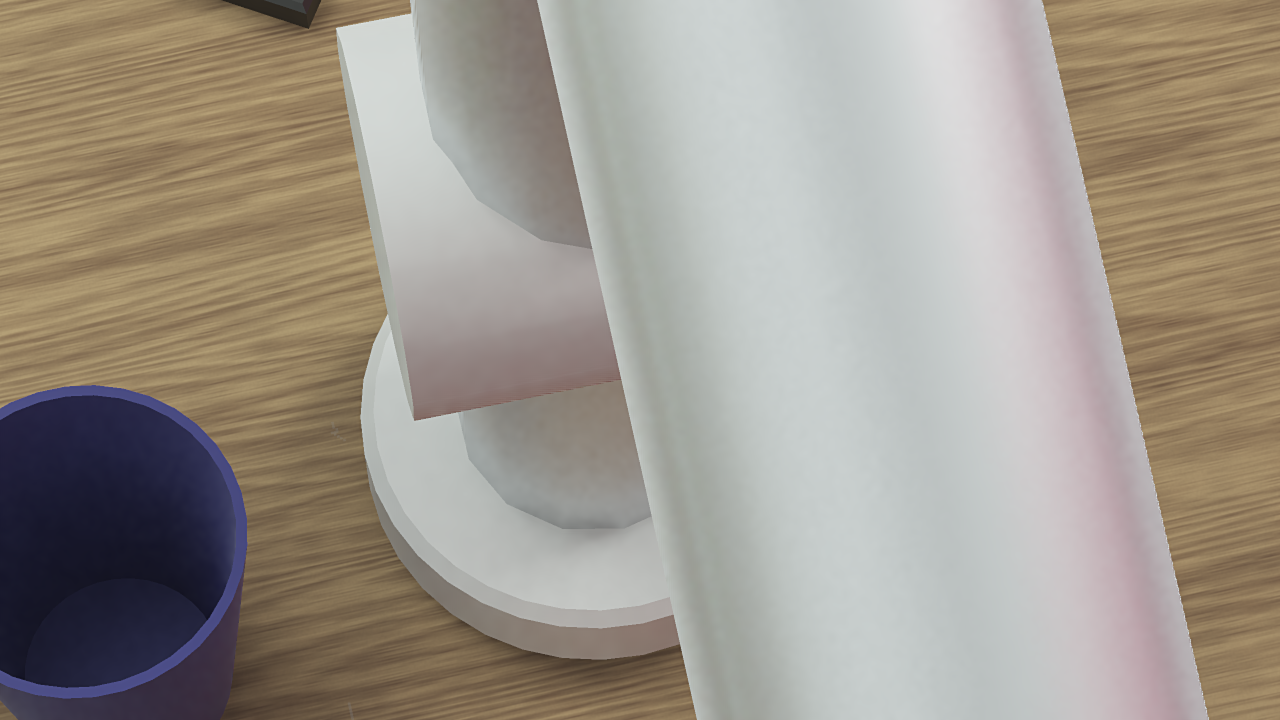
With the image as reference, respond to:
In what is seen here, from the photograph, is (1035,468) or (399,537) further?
(399,537)

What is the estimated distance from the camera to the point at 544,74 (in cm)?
106.5

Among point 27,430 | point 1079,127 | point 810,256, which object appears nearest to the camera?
point 810,256

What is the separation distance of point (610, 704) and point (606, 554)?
0.048 metres

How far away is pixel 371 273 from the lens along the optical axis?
4.515ft

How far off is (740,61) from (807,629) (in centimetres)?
8.7

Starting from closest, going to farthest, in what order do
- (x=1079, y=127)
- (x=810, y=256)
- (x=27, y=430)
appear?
(x=810, y=256)
(x=27, y=430)
(x=1079, y=127)

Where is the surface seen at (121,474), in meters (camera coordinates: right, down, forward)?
(-0.146, 0.032, 1.278)

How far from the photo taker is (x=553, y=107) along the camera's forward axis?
107.8 cm

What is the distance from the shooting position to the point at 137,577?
133.2 centimetres

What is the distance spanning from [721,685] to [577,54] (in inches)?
3.99

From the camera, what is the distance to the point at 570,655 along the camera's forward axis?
4.334 feet

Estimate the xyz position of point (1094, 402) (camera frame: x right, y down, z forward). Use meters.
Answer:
(0.070, 0.007, 0.699)

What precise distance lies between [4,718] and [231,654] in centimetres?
8.5

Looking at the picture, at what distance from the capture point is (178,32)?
140.9 cm

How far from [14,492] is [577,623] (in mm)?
164

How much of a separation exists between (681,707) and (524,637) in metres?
0.051

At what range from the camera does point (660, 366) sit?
2.307 feet

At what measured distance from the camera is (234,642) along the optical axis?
1273 millimetres

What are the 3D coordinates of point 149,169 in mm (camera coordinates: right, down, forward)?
(-150, -58, 1390)

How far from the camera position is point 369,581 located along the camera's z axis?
4.387ft
